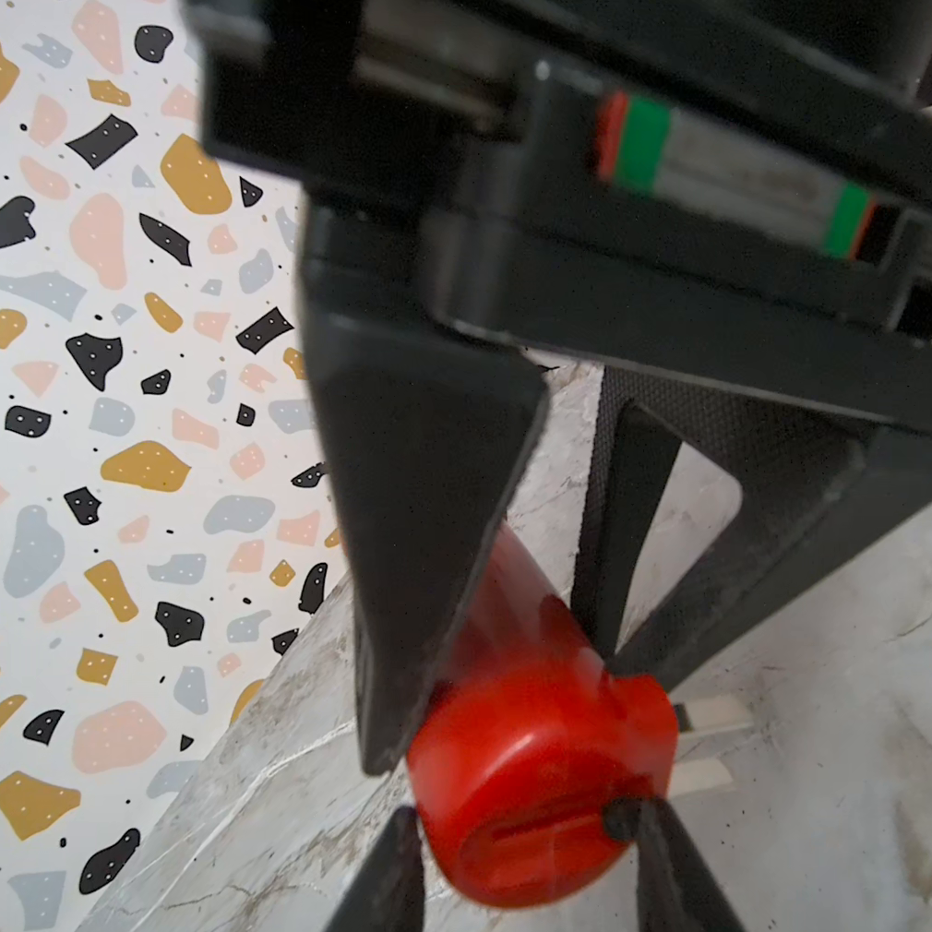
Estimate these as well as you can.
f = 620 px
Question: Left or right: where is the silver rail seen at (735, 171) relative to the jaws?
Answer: right

